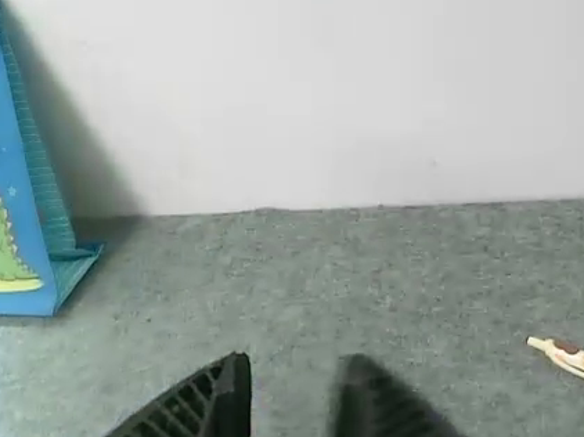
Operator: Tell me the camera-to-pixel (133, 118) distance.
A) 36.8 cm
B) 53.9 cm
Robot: B)
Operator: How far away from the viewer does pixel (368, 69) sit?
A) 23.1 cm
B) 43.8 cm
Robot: B)
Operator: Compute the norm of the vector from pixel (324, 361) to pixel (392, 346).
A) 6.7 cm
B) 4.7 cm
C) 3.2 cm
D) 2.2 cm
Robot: B)
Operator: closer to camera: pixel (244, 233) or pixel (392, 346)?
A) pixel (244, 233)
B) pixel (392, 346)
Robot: B)
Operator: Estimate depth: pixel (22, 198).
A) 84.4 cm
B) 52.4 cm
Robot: B)
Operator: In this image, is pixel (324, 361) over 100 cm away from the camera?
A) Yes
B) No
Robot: B)
